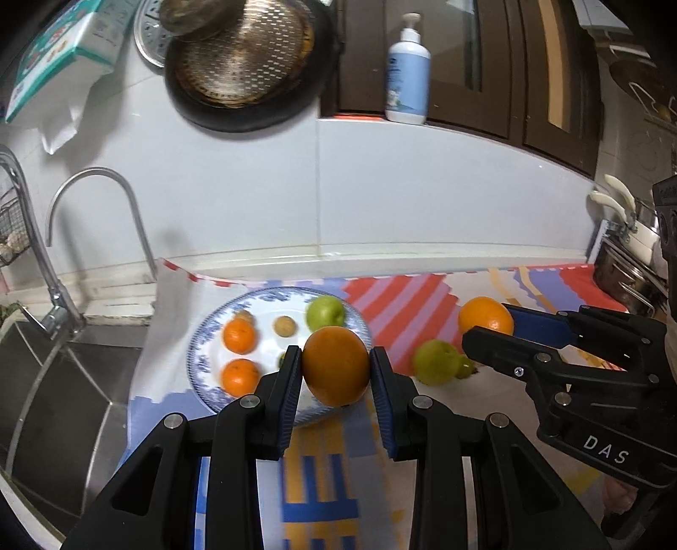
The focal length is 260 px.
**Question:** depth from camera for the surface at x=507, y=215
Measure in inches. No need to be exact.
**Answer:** 15 in.

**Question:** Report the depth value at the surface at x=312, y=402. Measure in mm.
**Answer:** 232 mm.

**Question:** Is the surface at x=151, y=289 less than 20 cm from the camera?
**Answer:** No.

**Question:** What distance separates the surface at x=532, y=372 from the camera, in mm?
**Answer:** 83 mm.

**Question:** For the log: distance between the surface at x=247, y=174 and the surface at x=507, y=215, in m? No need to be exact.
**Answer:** 0.44 m.

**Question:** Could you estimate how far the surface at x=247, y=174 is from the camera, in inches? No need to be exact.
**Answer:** 12 in.

